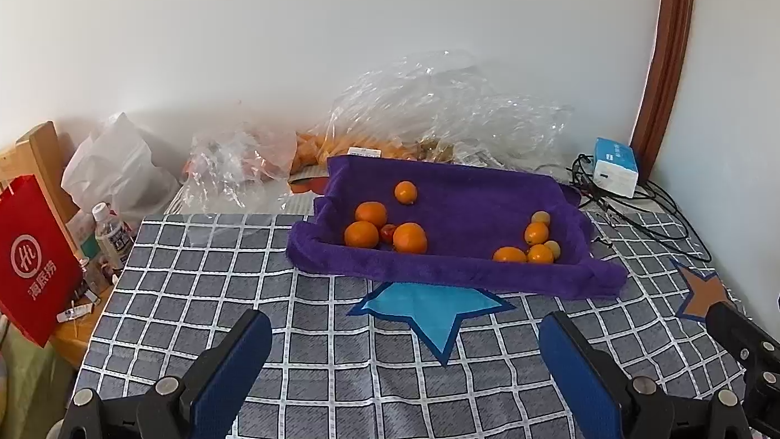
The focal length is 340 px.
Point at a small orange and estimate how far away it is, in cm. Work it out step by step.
Pixel: (360, 234)
Edge pixels: (344, 234), (379, 234)
Size in pixels = 379 − 344 = 35 px
Physical size ≈ 4.1 cm
Depth = focal length × physical size ÷ size in pixels = 340 × 4.1 ÷ 35 = 39.8 cm
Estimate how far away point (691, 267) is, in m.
0.396
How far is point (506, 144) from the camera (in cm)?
58.7
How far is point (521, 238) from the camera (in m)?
0.438
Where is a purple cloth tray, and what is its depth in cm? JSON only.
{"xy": [471, 211], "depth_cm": 48.1}
